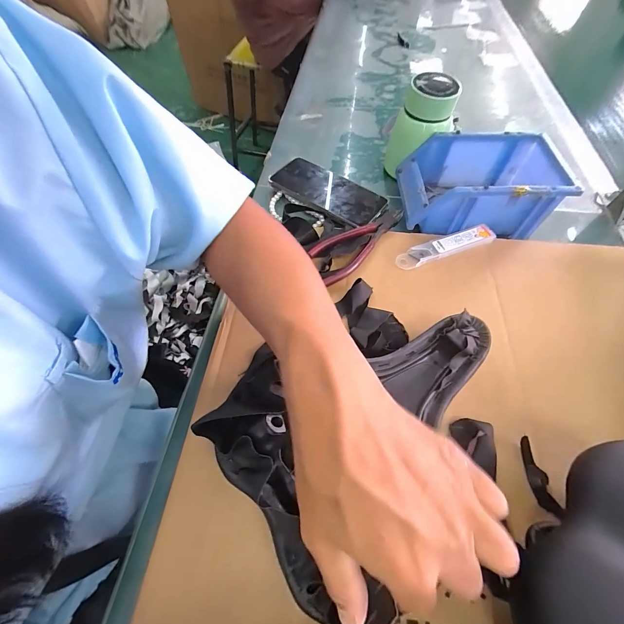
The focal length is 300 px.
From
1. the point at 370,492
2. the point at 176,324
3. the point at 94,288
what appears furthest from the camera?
the point at 176,324

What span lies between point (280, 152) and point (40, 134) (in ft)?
1.332

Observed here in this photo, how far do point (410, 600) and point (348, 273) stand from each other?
272 millimetres

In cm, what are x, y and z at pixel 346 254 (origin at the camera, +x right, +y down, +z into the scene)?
(4.0, -6.7, 34.9)

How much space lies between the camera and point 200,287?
111.8 centimetres

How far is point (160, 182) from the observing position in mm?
184

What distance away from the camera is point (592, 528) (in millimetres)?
166

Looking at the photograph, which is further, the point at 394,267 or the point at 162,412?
the point at 162,412

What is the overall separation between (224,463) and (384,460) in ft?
0.430

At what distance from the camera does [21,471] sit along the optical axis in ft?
0.576

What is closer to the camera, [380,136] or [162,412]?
[162,412]

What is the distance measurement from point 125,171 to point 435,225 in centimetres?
33.2

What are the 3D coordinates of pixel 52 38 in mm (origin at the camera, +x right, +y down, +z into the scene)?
(-121, -128, 138)

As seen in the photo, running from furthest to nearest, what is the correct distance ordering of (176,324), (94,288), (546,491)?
(176,324) → (546,491) → (94,288)

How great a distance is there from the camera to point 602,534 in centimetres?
16.2

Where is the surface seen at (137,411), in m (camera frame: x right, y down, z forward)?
(-0.217, 0.124, 0.369)

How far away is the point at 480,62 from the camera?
77.6 centimetres

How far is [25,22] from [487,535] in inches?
12.47

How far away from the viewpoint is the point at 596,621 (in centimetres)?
14.4

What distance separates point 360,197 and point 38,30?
34.1 cm

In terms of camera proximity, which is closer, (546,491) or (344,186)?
(546,491)

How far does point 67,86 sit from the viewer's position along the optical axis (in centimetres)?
14.9

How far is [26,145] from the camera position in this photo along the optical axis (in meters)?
0.139
